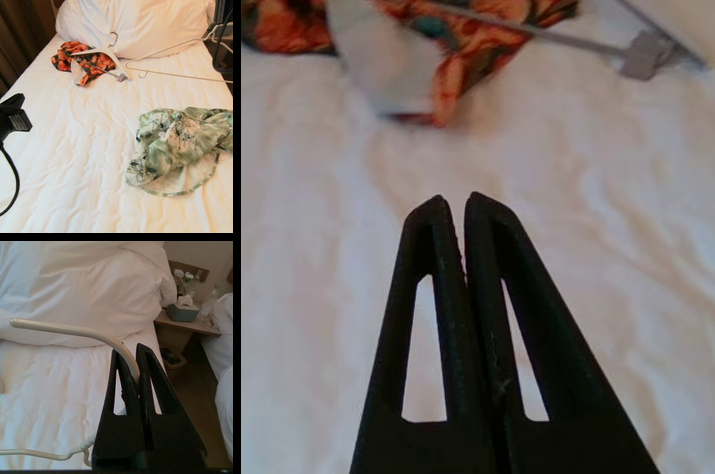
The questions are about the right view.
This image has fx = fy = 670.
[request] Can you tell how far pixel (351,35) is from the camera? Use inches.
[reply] 25.8 in
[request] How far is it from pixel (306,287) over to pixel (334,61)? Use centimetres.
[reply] 30.9 cm
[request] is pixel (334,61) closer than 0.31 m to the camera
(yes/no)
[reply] No
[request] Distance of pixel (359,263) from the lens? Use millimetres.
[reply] 469 mm
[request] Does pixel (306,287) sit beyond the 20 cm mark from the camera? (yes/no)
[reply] Yes
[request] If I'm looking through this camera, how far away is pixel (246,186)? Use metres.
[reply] 0.528 m
